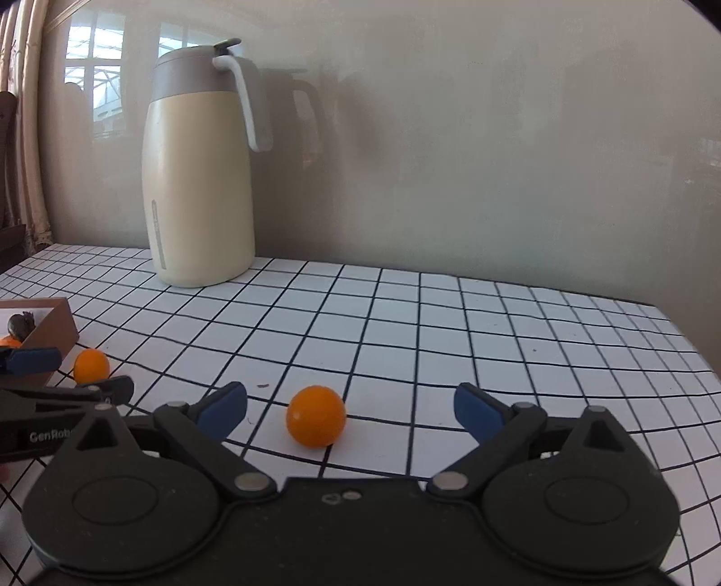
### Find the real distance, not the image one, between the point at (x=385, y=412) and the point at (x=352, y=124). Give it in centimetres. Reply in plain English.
Roughly 33.6 cm in a straight line.

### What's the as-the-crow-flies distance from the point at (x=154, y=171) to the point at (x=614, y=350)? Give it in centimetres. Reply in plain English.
52.1 cm

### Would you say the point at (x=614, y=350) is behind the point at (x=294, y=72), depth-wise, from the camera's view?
no

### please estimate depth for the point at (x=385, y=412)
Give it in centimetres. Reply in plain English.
The depth is 21.2 cm.

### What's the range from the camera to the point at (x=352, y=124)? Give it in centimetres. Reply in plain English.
37.3 cm.

